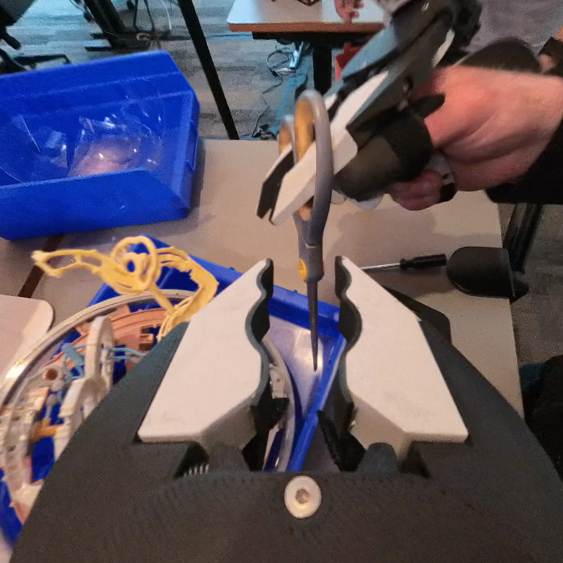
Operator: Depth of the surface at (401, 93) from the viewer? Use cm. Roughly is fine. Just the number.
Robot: 15
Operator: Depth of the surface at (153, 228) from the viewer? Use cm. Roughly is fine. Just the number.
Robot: 43
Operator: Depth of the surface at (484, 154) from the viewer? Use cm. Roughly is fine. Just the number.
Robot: 19
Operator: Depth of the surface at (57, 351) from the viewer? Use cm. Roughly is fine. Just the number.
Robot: 24
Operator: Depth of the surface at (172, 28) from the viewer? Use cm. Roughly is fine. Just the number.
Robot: 260
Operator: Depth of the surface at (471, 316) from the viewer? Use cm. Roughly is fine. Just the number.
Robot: 30
